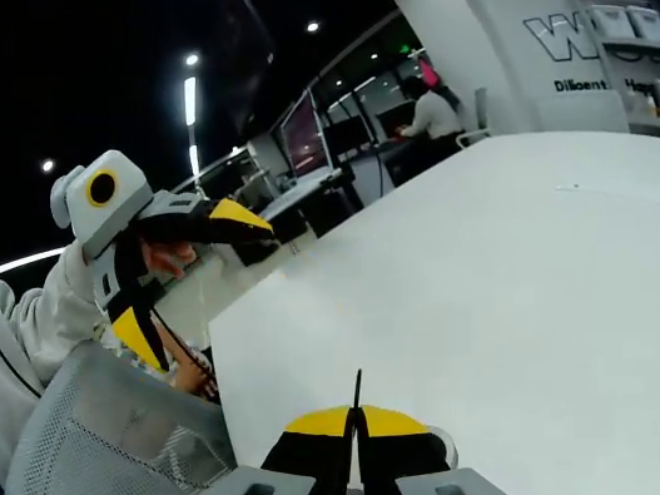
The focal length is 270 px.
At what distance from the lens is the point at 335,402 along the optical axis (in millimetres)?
198

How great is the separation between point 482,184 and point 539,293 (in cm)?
35.6

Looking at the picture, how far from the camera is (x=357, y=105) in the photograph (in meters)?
3.726

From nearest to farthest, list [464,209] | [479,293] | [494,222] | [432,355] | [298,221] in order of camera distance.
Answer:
[432,355]
[479,293]
[494,222]
[464,209]
[298,221]

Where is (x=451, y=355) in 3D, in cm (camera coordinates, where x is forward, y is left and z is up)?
(18.5, -9.7, -8.6)

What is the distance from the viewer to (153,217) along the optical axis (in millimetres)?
179

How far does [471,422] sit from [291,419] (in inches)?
6.09

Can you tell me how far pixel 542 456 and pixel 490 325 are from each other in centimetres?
12.5

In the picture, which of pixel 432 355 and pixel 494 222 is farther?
pixel 494 222

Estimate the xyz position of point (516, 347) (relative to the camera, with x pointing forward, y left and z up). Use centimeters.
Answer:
(15.4, -14.1, -7.4)

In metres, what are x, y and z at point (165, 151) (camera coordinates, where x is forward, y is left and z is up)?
(3.427, 2.613, 1.577)

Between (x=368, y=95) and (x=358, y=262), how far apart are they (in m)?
3.936

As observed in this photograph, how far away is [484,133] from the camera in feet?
5.658

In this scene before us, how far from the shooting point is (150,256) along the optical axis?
221mm

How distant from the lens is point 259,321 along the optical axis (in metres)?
0.401

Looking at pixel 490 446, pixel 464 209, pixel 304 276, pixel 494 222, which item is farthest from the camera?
pixel 304 276

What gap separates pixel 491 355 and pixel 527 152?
66.5 cm

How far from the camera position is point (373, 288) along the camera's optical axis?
0.329 metres

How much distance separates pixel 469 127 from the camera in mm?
2006

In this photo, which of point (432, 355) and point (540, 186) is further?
point (540, 186)

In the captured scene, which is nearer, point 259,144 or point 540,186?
point 540,186

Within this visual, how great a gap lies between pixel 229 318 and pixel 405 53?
3738 millimetres

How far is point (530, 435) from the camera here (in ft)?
0.305
